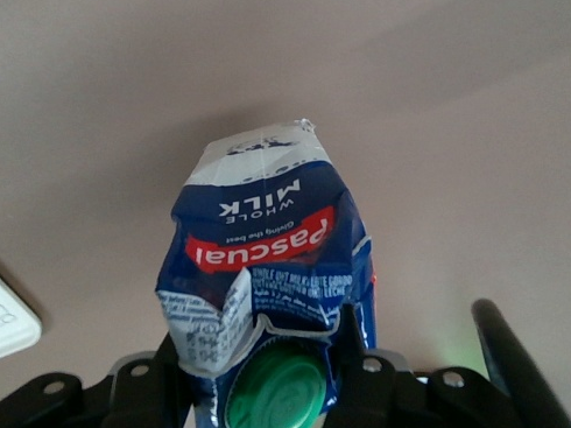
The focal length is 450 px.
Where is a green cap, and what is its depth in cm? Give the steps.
Position in the image: (275, 401)
Edge pixels: (232, 390), (325, 390)
Apparent size = 325 - 232 = 93 px
True size ~ 2.9 cm
Distance from the camera = focal length * true size / apparent size = 450 * 2.9 / 93 = 14.0 cm
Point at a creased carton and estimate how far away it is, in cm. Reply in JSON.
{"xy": [267, 253], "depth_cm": 14.6}
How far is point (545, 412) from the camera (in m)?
0.093
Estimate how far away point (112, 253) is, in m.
0.517
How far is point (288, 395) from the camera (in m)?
0.138
